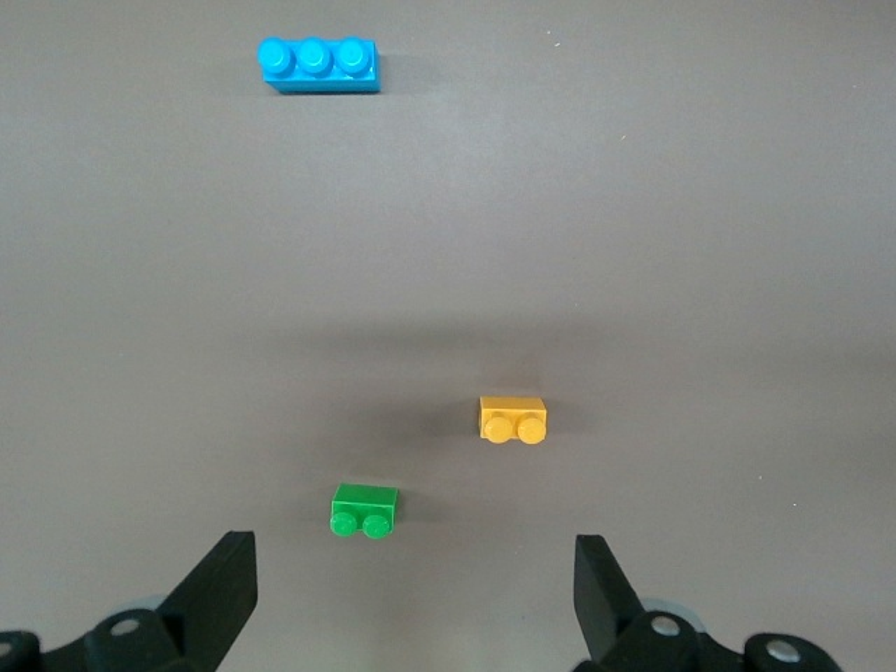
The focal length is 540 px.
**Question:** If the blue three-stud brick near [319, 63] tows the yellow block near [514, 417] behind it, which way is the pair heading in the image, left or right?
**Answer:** left

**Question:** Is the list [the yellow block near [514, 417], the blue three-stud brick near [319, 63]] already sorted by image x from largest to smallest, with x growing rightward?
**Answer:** yes

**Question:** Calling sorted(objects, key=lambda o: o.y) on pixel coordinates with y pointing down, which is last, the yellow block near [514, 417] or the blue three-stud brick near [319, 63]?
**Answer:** the yellow block

